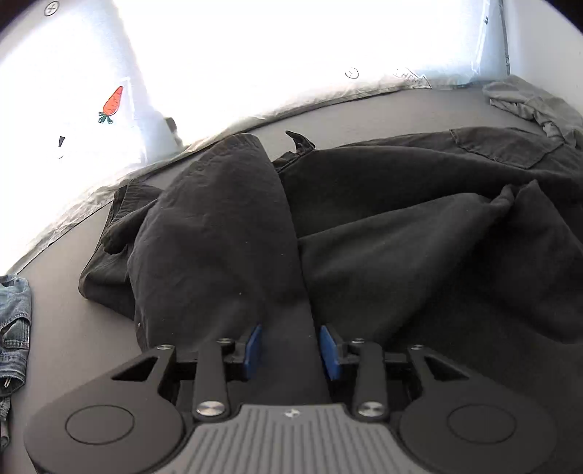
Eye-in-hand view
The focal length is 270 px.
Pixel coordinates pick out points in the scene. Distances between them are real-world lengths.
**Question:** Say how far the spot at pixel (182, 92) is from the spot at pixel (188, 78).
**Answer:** 1.0 inches

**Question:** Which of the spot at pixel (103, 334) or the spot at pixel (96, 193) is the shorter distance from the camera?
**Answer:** the spot at pixel (103, 334)

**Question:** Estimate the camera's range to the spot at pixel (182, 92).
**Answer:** 14.0 inches

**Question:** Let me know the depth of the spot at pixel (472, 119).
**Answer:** 13.8 inches

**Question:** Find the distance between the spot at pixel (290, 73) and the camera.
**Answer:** 15.7 inches

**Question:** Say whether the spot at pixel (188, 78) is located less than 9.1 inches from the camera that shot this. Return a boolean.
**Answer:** false

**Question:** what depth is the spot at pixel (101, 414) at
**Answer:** 1.9 inches

